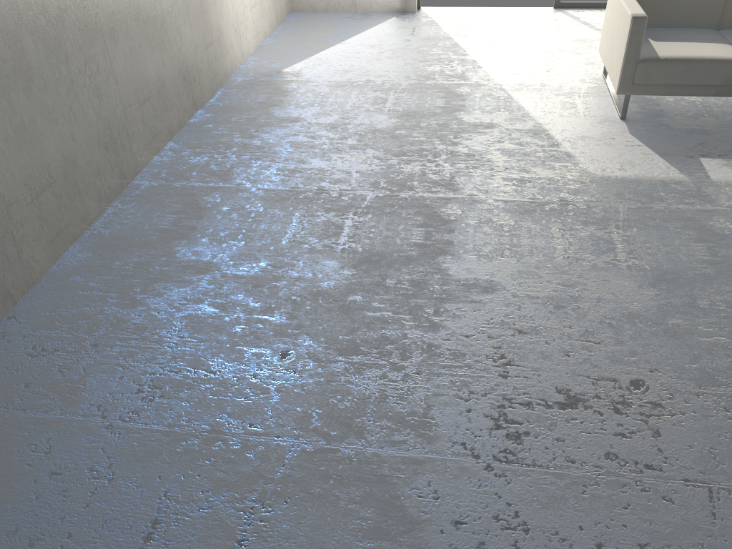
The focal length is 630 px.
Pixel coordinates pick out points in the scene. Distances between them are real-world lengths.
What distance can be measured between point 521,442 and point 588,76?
328 centimetres

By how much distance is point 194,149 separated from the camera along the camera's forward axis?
368 centimetres

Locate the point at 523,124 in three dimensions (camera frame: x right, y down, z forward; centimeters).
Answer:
(94, -89, 379)

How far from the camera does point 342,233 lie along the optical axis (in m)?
2.90

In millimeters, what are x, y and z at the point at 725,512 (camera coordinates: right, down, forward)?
(972, 643, 1715)

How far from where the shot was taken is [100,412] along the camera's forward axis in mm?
2082

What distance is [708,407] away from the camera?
6.58ft

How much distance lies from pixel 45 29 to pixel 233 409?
1.80 metres

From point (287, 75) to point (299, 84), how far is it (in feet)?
0.74

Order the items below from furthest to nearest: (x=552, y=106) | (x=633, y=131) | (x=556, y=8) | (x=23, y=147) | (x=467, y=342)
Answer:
(x=556, y=8), (x=552, y=106), (x=633, y=131), (x=23, y=147), (x=467, y=342)

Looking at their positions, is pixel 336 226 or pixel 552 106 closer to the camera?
pixel 336 226

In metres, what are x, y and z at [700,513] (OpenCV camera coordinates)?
(0.91, 0.65, 1.72)

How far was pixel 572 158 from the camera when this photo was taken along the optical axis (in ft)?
11.2

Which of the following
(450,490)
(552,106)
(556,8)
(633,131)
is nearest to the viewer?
(450,490)

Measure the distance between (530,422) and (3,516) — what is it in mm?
1562

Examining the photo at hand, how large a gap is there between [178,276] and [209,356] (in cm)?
54

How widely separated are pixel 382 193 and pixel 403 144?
1.90 ft

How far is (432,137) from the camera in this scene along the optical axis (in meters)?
3.69

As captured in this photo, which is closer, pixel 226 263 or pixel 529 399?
pixel 529 399

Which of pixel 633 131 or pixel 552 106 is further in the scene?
pixel 552 106

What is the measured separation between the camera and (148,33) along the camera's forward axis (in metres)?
3.46

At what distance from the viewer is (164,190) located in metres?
3.29

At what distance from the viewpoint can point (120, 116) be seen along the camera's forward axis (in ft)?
10.6
